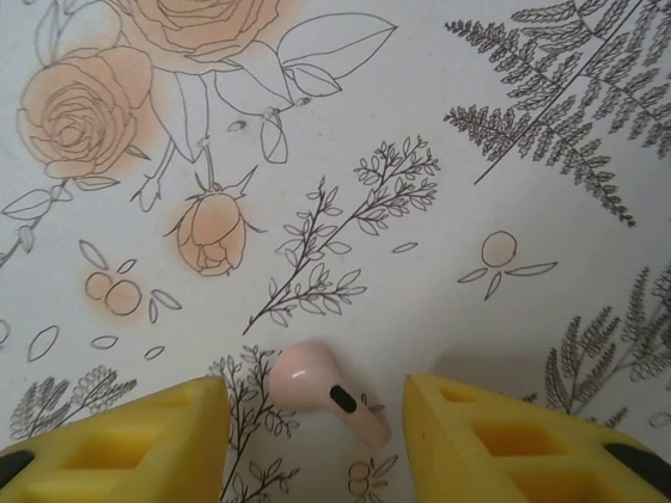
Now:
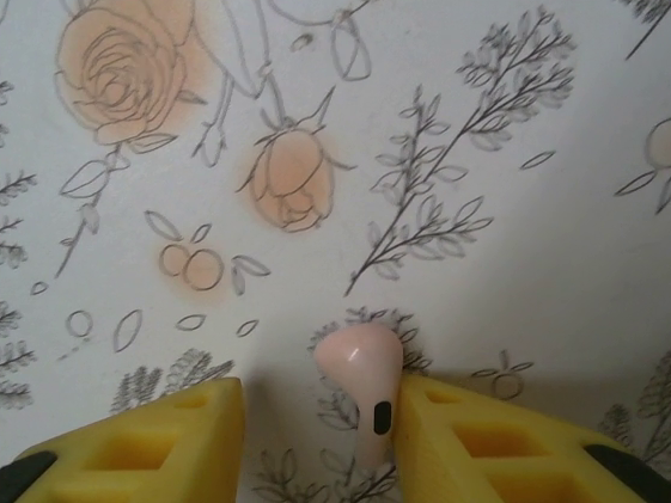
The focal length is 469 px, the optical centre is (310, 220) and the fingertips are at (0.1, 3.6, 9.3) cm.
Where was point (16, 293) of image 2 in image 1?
out of view
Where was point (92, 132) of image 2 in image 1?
[43, 165]
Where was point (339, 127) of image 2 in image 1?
[256, 197]
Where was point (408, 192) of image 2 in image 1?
[304, 258]
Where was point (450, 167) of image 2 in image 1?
[339, 243]
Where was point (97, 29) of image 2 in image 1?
[64, 80]
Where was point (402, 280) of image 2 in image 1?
[290, 327]
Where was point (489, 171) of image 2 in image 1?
[368, 250]
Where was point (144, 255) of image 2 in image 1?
[71, 277]
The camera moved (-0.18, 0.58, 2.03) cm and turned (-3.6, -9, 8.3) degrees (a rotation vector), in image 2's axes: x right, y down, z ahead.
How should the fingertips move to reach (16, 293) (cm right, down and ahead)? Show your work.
Same point in image 1: out of view, so can't triangulate
Depth by eye ~ 10.3 cm
Right of the camera = (x - centre x) * depth / focal length = (16 - 310) * 10.3 / 469 = -6.5 cm
Down from the camera = (y - centre y) * depth / focal length = (293 - 220) * 10.3 / 469 = 1.6 cm
From the fingertips = (right, down, depth) - fingertips = (-6.5, 1.6, 10.3) - (0.1, 3.6, 9.3) = (-6.6, -2.0, 1.0) cm
Between the fingers? no
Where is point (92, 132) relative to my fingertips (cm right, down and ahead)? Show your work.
Same point in image 1: (43, 165)
Lens distortion: small
Corrected for the turn = (43, 165) rotated by (3.6, 9, -8.3) degrees = (125, 172)
Disparity in y = 172 - 132 = 40 px
Pixels from centre = 172 - 220 = -48 px
Depth = (focal length * move down - pixels from centre * move ahead) / disparity = (469 * 0.58 - (-48) * 2.03) / 40 = (272.02 - (-97.44)) / 40 = 369.46 / 40 = 9.2 cm
Right of the camera = (x - centre x) * depth / focal length = (92 - 310) * 9.2 / 469 = -4.3 cm
Down from the camera = (y - centre y) * depth / focal length = (132 - 220) * 9.2 / 469 = -1.7 cm
From the fingertips = (right, down, depth) - fingertips = (-4.3, -1.7, 9.2) - (0.1, 3.6, 9.3) = (-4.4, -5.3, -0.1) cm
Between the fingers? no
